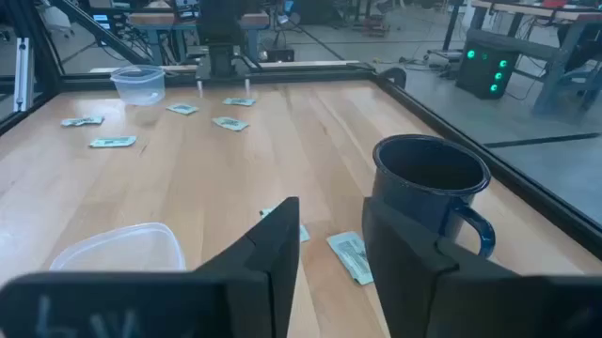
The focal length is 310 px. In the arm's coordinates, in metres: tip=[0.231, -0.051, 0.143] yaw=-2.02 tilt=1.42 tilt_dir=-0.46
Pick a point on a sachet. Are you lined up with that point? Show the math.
Sachet: at (350, 255)
Going straight down, the gripper lands: below the picture
Offset right in the picture: about 0.041 m
Offset up in the picture: about 0.134 m
Picture right, in the arm's axes = (cos(yaw), sin(yaw)) = (cos(-2.02), sin(-2.02)) = (-0.434, -0.901)
Picture up, in the arm's axes = (-sin(yaw), cos(yaw)) = (0.901, -0.434)
Move = offset right * picture right + offset up * picture up = 0.041 * (-0.434, -0.901) + 0.134 * (0.901, -0.434) = (0.103, -0.095) m
Target = tip + move = (0.231, -0.051) + (0.103, -0.095) = (0.334, -0.146) m
Length of the move = sqrt(0.103^2 + (-0.095)^2) = 0.140 m
Lined up (within 0.02 m)? 0.140 >= 0.02, so no
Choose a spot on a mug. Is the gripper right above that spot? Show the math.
Mug: at (433, 192)
Going straight down, the gripper lands: below the picture
Offset right in the picture: about 0.103 m
Offset up in the picture: about 0.131 m
Picture right, in the arm's axes = (cos(yaw), sin(yaw)) = (cos(-2.02), sin(-2.02)) = (-0.434, -0.901)
Picture up, in the arm's axes = (-sin(yaw), cos(yaw)) = (0.901, -0.434)
Move = offset right * picture right + offset up * picture up = 0.103 * (-0.434, -0.901) + 0.131 * (0.901, -0.434) = (0.073, -0.150) m
Target = tip + move = (0.231, -0.051) + (0.073, -0.150) = (0.304, -0.201) m
Length of the move = sqrt(0.073^2 + (-0.150)^2) = 0.167 m
Lined up (within 0.02 m)? 0.167 >= 0.02, so no
